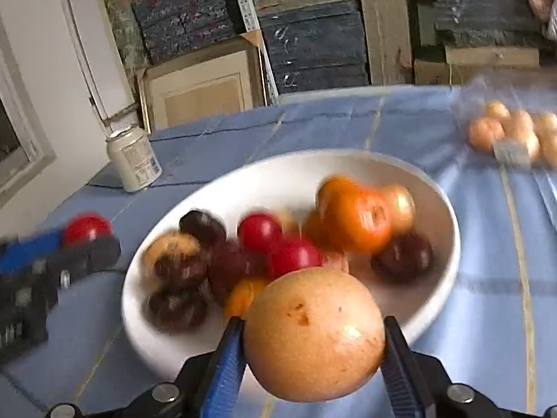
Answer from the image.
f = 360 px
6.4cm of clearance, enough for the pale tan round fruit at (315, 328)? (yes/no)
yes

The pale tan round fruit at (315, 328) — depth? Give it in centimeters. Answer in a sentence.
The camera is 9.6cm from the pale tan round fruit at (315, 328).

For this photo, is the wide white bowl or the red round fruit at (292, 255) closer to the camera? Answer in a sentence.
That's the red round fruit.

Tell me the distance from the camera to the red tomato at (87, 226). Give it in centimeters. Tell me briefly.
Roughly 17.5cm.

